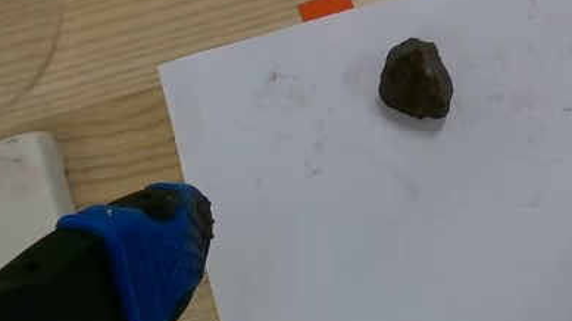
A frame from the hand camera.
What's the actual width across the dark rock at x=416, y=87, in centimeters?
2.4 cm
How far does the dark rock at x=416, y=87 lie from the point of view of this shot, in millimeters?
198 mm
